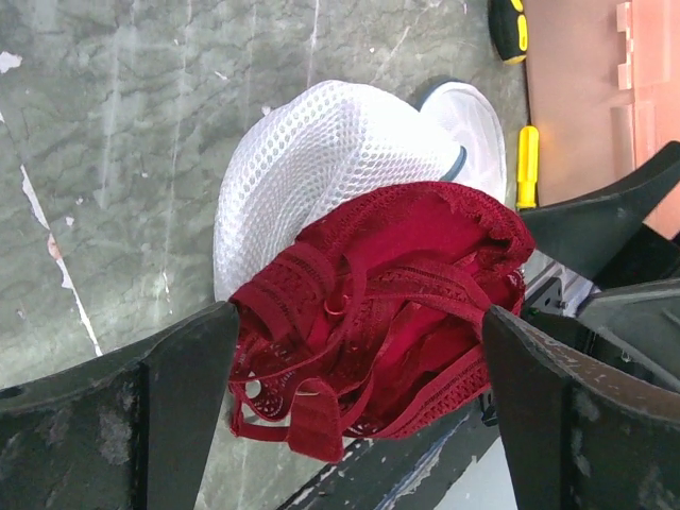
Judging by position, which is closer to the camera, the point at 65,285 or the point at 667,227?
the point at 65,285

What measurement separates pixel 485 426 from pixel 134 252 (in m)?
0.368

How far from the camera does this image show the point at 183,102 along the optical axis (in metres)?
0.222

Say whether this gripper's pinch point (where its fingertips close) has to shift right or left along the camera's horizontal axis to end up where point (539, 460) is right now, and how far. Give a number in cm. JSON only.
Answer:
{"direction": "right", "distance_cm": 3.6}

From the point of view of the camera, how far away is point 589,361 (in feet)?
0.301

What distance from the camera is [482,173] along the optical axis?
0.394 metres

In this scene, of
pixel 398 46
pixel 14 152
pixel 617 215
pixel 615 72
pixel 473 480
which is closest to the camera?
pixel 14 152

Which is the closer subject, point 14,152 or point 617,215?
point 14,152

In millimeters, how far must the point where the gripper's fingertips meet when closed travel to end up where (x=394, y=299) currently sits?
36

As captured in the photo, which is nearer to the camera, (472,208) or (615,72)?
(472,208)

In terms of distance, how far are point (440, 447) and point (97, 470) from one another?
1.171ft

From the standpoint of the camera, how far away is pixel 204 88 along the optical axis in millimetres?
228

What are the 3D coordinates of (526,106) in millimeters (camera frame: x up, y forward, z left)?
(155, 464, -195)

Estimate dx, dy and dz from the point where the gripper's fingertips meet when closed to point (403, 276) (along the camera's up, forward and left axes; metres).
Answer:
(0.010, 0.035, -0.020)

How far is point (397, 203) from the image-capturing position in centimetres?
18.6

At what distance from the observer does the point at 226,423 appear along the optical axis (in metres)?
0.249

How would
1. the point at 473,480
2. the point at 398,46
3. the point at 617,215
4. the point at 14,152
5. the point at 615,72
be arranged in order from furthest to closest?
the point at 473,480 → the point at 615,72 → the point at 398,46 → the point at 617,215 → the point at 14,152

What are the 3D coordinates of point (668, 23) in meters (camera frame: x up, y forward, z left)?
(0.184, 0.342, -0.262)

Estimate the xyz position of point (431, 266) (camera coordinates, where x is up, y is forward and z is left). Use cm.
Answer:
(-0.5, 18.8, -3.8)

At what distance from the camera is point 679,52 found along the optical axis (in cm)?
34.5

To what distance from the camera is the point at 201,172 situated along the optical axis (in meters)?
0.230

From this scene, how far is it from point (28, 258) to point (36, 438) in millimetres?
145

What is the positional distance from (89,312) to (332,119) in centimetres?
13.1

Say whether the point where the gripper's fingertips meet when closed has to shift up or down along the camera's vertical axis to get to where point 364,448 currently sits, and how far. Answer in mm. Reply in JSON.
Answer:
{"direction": "down", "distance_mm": 120}

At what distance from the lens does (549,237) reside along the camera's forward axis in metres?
0.270

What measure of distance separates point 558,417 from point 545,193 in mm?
443

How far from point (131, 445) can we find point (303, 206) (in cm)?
13.6
